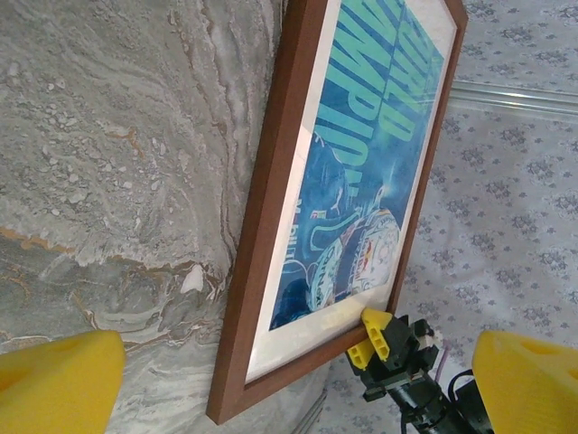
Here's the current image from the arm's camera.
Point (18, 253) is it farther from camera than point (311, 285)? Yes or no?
No.
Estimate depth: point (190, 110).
17.2 cm.
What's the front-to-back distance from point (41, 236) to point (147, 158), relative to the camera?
3.4 cm.
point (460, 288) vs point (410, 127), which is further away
Point (460, 288).
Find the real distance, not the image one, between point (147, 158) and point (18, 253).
6.1 cm.
